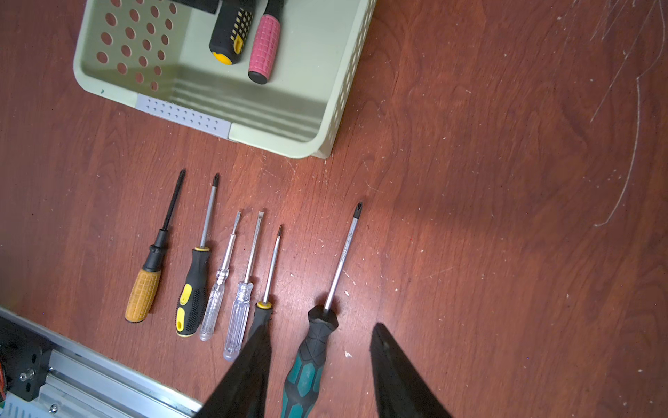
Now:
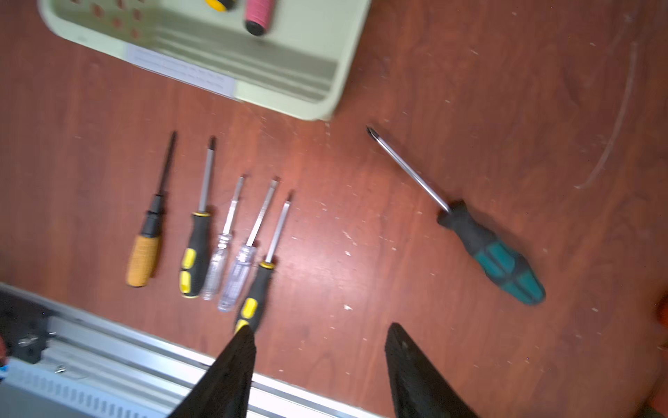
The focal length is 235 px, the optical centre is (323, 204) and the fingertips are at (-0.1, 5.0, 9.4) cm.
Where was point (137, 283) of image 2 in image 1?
[135, 318]
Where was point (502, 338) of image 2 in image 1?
[528, 400]
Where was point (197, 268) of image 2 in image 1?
[192, 305]
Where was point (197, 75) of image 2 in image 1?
[199, 119]
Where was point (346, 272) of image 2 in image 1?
[345, 314]
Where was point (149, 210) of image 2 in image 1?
[153, 245]
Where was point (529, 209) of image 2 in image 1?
[544, 249]
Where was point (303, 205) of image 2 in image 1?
[302, 241]
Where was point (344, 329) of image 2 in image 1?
[344, 380]
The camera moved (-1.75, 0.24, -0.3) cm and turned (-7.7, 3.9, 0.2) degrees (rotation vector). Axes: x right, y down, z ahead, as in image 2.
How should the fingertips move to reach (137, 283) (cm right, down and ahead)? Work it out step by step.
Match in image 1: (135, 318)
Lens distortion: small
Without the rotation = (135, 318) rotated by (7.7, -3.9, -0.2) degrees = (119, 287)
Parallax in x = 119 - 137 = -18 px
Pixels from centre = 119 - 323 = -204 px
Depth = (focal length * move right - pixels from centre * move ahead) / parallax = (235 * (-1.75) - (-204) * (-0.3)) / (-18) = (-411.25 - 61.2) / (-18) = -472.45 / (-18) = 26.2 cm
Right of the camera ≈ -20.8 cm
Down from the camera ≈ 8.2 cm
Offset = (right, down, depth) - fingertips = (-20.8, 8.2, 26.2) - (-0.1, 5.0, 9.4) = (-20.7, 3.2, 16.8) cm
Between the fingers? no
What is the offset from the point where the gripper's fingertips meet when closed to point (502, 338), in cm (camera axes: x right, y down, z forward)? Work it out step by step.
Match in image 1: (528, 400)
Lens distortion: small, but non-square pixels can throw off triangulation
Depth ≈ 23.7 cm
Right of the camera ≈ 18.1 cm
Down from the camera ≈ 12.6 cm
Offset = (right, down, depth) - fingertips = (18.1, 12.6, 23.7) - (-0.1, 5.0, 9.4) = (18.2, 7.6, 14.3) cm
Between the fingers? no
